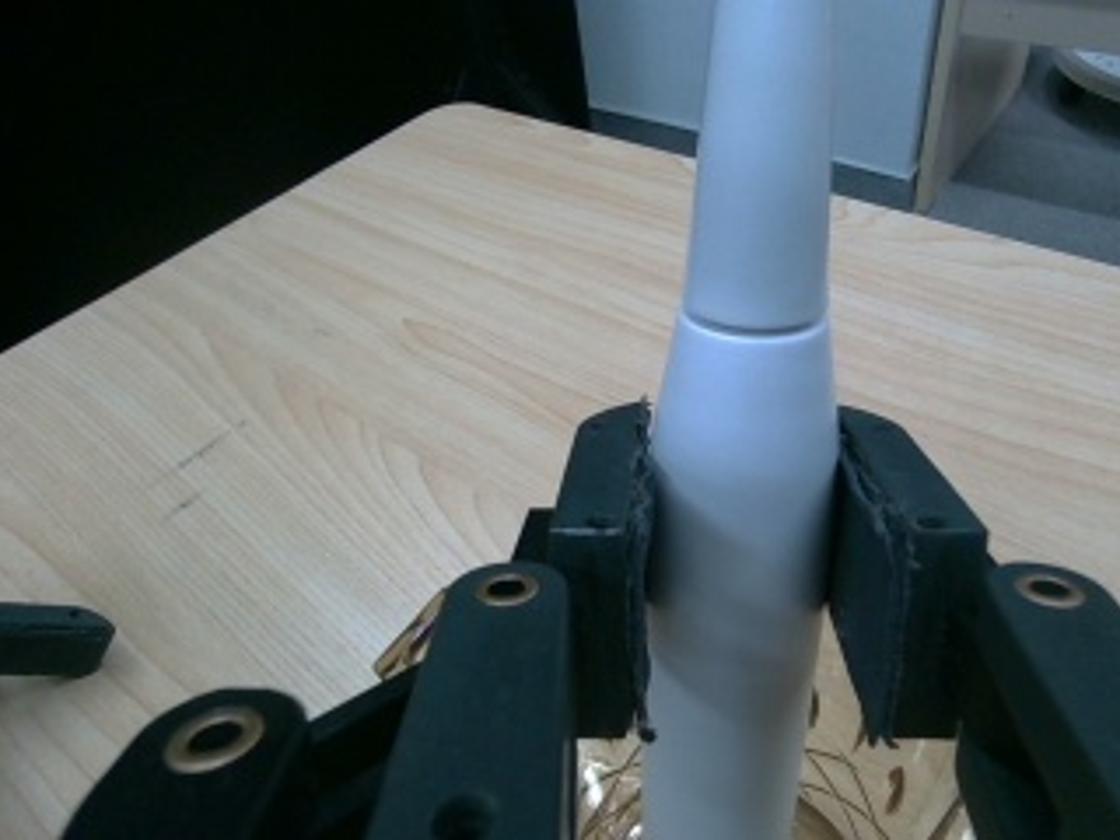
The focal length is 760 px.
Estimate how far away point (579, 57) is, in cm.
153.5
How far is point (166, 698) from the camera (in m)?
0.23
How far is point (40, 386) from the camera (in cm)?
33.6
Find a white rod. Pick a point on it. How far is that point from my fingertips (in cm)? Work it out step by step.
Where the fingertips would meet: pixel (730, 463), depth ≈ 11.2 cm
White rod: pixel (747, 407), depth ≈ 8.3 cm
Ahead = object depth - fingertip depth = 8.3 - 11.2 = -2.9 cm
Right of the fingertips ≈ -0.1 cm
Down from the fingertips ≈ -0.8 cm
Total distance = √(ahead² + right² + down²) = √((-2.9)² + (-0.1)² + (-0.8)²) = 3.0 cm
